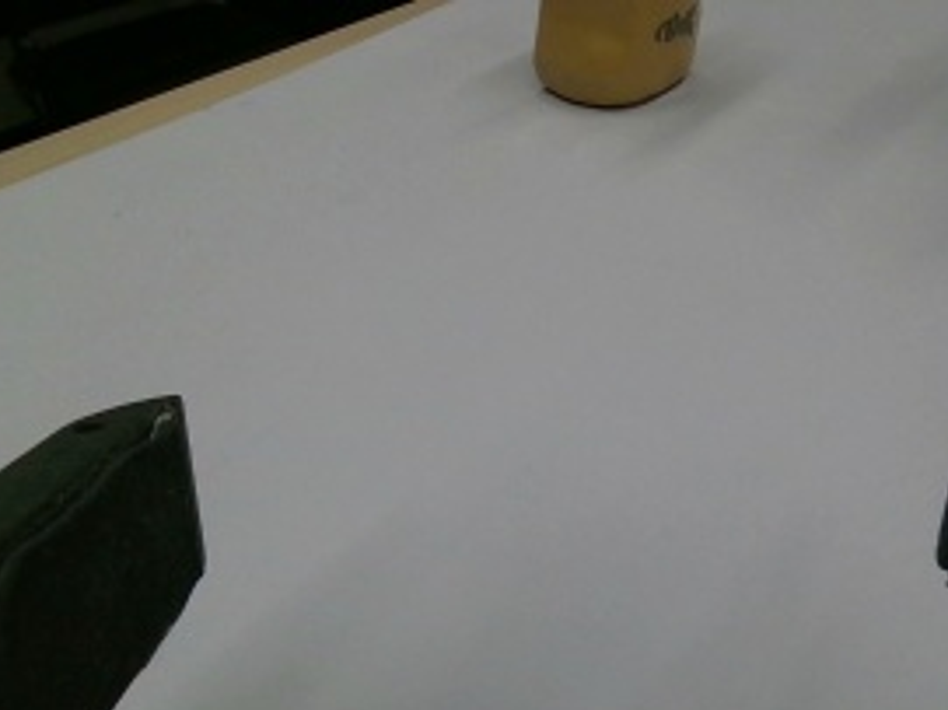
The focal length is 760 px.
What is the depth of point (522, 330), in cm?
24.2
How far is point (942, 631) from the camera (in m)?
0.161
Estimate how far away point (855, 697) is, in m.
0.151
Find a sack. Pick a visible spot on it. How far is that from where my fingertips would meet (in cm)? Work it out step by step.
Where the fingertips would meet: at (582, 470), depth ≈ 11.4 cm
Sack: at (617, 43), depth ≈ 34.5 cm
Forward = object depth - fingertip depth = 34.5 - 11.4 = 23.1 cm
Right of the fingertips ≈ 3.6 cm
Down from the fingertips ≈ -17.9 cm
Straight-line distance = √(forward² + right² + down²) = √(23.1² + 3.6² + (-17.9)²) = 29.4 cm
